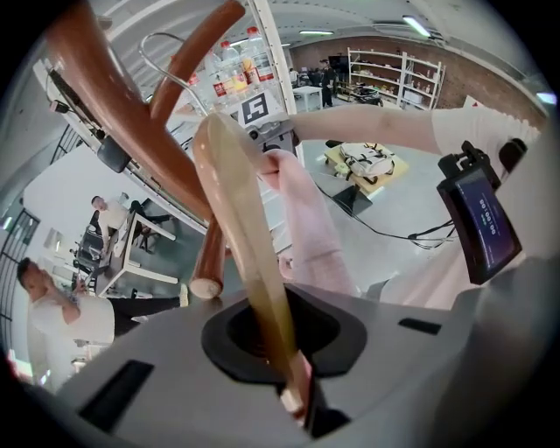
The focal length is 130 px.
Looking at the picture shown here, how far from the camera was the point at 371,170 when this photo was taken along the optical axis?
87.5cm

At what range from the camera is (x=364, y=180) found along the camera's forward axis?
93.9 cm

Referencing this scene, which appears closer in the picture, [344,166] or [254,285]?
[254,285]

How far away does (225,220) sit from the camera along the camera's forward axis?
70mm

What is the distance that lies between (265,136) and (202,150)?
0.653 ft

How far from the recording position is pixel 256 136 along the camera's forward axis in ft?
0.710

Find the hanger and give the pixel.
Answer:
[241,235]

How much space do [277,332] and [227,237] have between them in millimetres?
71

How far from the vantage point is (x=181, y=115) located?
0.254 metres

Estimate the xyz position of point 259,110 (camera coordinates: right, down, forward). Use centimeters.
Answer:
(-3.7, -20.7, 19.9)

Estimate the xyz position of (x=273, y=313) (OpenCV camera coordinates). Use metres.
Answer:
(-0.004, 0.057, 0.074)

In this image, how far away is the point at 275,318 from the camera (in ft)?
0.242

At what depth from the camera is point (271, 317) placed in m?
0.074

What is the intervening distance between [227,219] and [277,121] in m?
0.224

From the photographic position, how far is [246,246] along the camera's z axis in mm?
71
